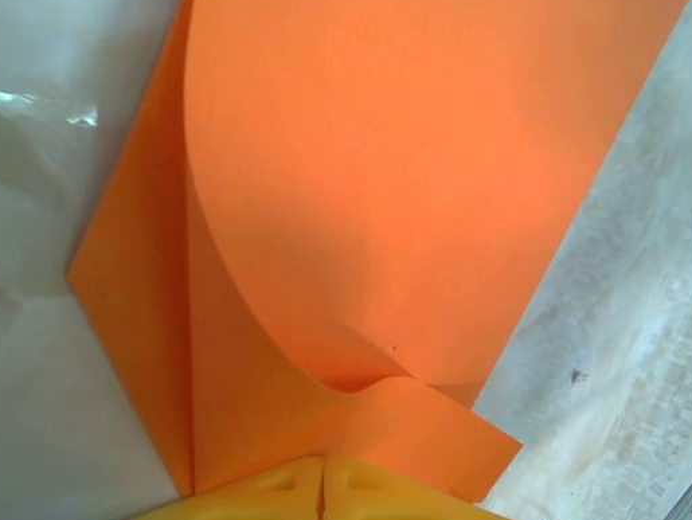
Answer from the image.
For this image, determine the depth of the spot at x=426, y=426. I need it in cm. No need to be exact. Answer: 10 cm.
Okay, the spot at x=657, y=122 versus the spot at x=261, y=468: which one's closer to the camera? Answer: The spot at x=261, y=468.
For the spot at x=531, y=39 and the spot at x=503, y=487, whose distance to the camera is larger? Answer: The spot at x=503, y=487.
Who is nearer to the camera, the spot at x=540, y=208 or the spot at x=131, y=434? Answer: The spot at x=131, y=434.
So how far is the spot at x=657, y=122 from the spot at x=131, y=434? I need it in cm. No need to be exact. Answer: 16 cm.
